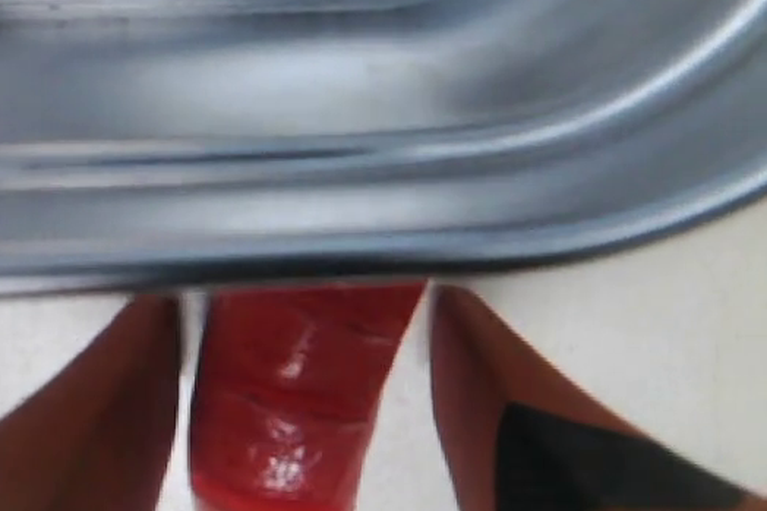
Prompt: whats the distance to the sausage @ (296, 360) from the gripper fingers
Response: Approximately 0.030 meters

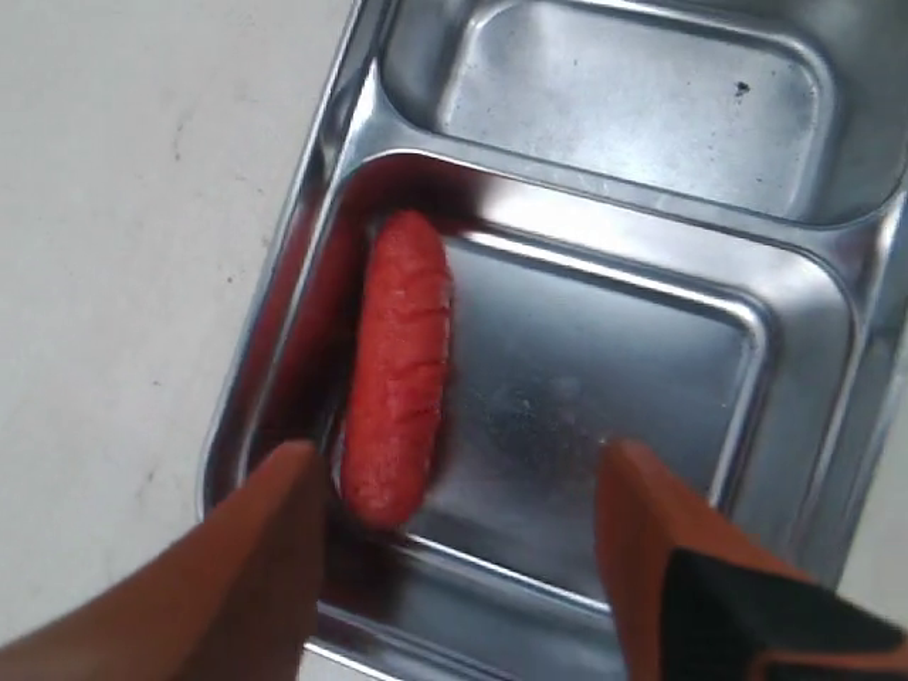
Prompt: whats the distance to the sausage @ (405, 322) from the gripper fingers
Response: Approximately 0.091 meters

